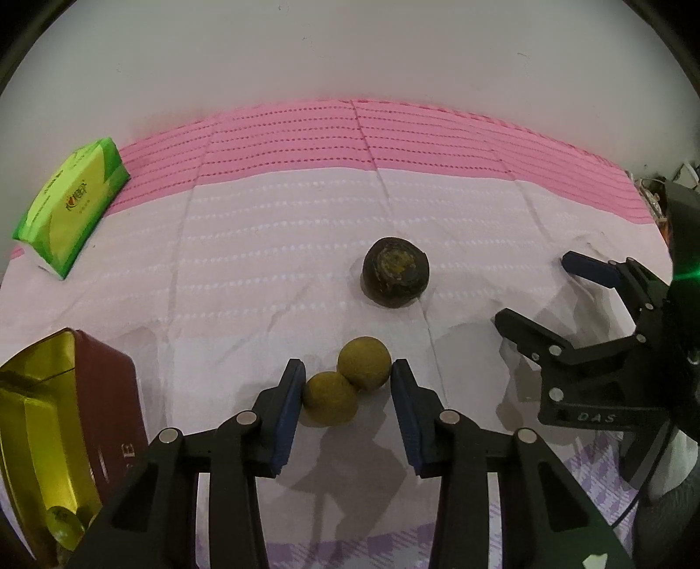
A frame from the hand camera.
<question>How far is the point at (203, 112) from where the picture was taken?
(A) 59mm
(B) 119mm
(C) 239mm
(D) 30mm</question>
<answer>(C) 239mm</answer>
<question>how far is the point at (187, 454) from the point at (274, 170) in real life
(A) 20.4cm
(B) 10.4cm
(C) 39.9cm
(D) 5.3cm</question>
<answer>(A) 20.4cm</answer>
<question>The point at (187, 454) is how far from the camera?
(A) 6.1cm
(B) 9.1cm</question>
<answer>(A) 6.1cm</answer>
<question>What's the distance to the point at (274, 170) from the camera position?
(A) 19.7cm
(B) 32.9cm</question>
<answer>(A) 19.7cm</answer>
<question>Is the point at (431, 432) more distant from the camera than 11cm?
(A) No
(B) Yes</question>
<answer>(A) No</answer>
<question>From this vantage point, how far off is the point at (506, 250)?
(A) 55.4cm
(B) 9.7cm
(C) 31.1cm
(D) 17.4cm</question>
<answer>(D) 17.4cm</answer>
